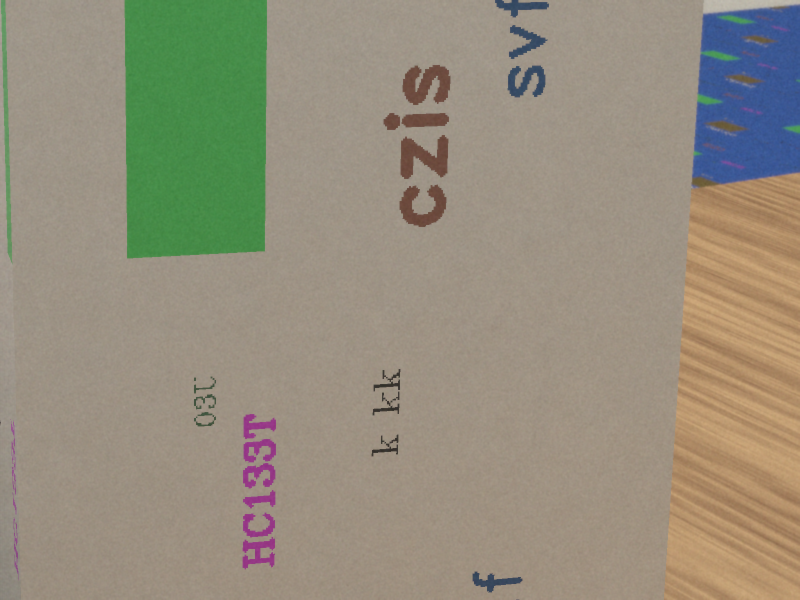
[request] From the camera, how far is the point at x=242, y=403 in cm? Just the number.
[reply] 47.9
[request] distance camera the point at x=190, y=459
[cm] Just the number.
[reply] 47.9
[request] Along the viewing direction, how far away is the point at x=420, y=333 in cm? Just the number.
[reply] 48.5
